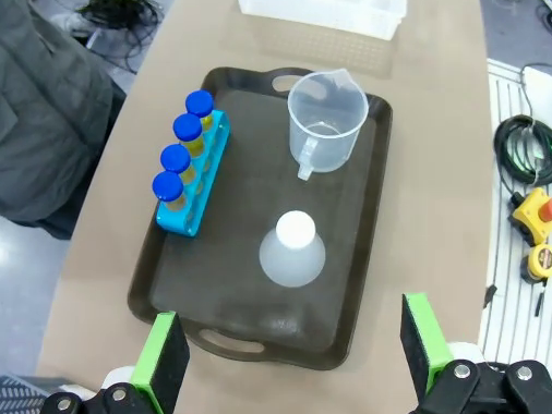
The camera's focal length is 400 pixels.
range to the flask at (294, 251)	39 centimetres
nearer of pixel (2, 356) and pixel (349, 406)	pixel (349, 406)
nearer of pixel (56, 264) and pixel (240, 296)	pixel (240, 296)
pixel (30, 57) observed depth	47 centimetres
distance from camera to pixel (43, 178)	60 centimetres
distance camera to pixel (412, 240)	53 centimetres
